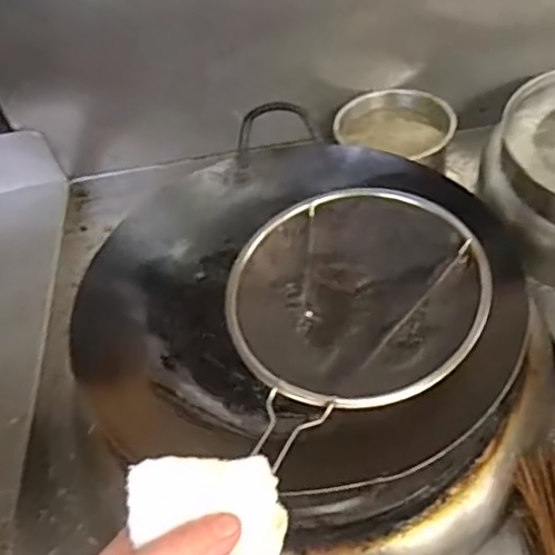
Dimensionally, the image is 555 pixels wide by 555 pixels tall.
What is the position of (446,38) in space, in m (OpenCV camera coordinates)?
(0.255, -0.362, 0.976)

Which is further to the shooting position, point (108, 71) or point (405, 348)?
point (108, 71)

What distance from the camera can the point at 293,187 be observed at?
2.624 ft

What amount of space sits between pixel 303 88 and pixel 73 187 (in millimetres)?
389

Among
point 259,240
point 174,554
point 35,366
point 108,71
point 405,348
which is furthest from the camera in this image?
point 108,71

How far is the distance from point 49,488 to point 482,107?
794mm

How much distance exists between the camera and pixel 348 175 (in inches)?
31.35

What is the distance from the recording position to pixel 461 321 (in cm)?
59.2

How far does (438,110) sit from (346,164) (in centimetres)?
26.2

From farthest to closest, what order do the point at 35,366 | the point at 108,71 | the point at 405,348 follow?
the point at 108,71
the point at 35,366
the point at 405,348

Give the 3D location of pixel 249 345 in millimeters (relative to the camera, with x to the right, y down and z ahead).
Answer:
(-22, 59, 609)

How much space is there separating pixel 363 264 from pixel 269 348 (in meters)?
0.137

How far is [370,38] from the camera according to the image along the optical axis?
3.191 ft

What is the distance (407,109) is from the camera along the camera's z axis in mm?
982

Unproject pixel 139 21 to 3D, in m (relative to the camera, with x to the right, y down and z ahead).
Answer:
(-0.175, -0.332, 0.892)

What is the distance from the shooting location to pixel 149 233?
0.757 metres

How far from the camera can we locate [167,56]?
3.058 feet

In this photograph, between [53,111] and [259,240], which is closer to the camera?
[259,240]

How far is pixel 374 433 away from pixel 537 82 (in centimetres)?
58.6

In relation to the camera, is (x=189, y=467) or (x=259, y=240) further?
(x=259, y=240)

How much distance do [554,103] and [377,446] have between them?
0.583 metres

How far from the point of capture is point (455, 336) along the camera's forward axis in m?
0.584

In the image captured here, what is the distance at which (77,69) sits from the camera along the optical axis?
38.66 inches
